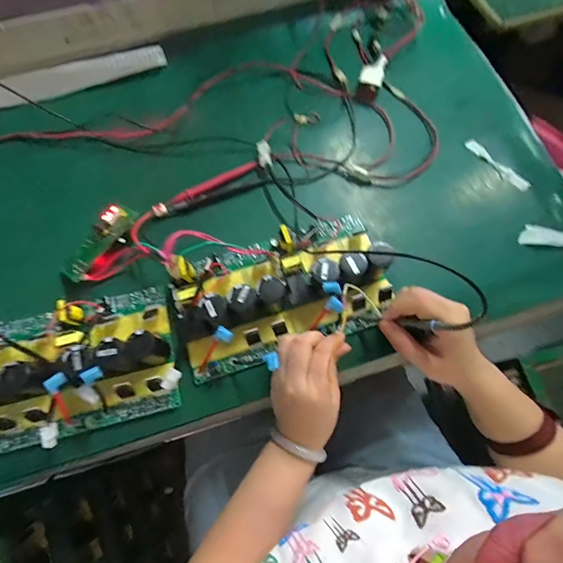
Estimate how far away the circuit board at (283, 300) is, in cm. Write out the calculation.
Endpoints: (178, 332), (395, 258)
Real size ≈ 25.3 cm
Size in the image = √((395 − 178)² + (332 − 258)²) = 229 px
Focal length ≈ 340 px
Depth = focal length × real size ÷ size in the image = 340 × 25.3 ÷ 229 = 37.6 cm
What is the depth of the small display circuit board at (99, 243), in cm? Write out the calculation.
Endpoints: (126, 207), (78, 283)
Real size ≈ 10.7 cm
Size in the image = √((126 − 78)² + (283 − 207)²) = 90 px
Depth = focal length × real size ÷ size in the image = 340 × 10.7 ÷ 90 = 40.4 cm
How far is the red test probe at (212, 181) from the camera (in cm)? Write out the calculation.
Endpoints: (166, 205), (258, 164)
Real size ≈ 13.1 cm
Size in the image = √((258 − 166)² + (205 − 164)²) = 101 px
Depth = focal length × real size ÷ size in the image = 340 × 13.1 ÷ 101 = 44.1 cm
